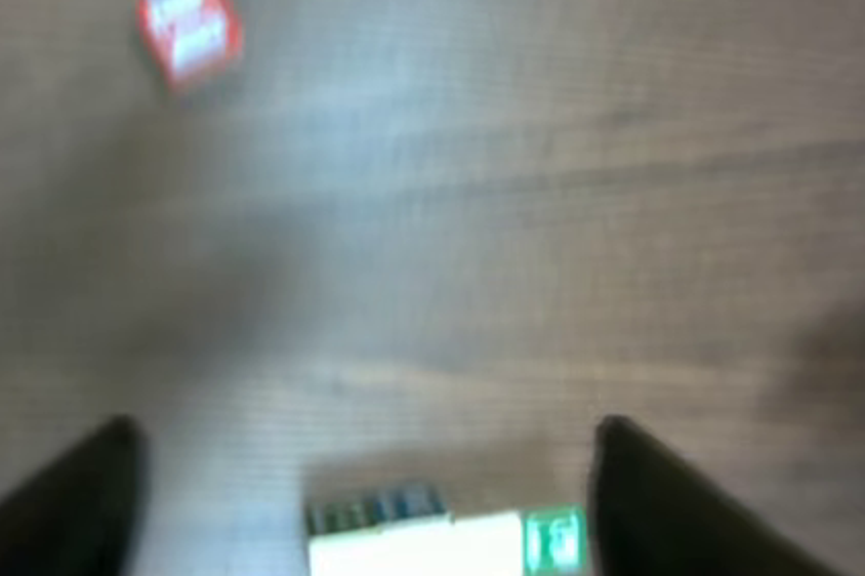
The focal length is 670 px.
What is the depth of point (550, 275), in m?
0.308
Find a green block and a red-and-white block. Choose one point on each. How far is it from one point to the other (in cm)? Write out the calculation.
Green block: at (554, 525), depth ≈ 28.9 cm
Red-and-white block: at (189, 27), depth ≈ 23.9 cm
Gap in the image plane ≈ 25.0 cm
Depth gap = 28.9 - 23.9 = 5.0 cm
Total distance = √(gap in the image plane² + depth gap²) = √(25.0² + 5.0²) = 25.5 cm
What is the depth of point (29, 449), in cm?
27.5
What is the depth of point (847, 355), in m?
0.342
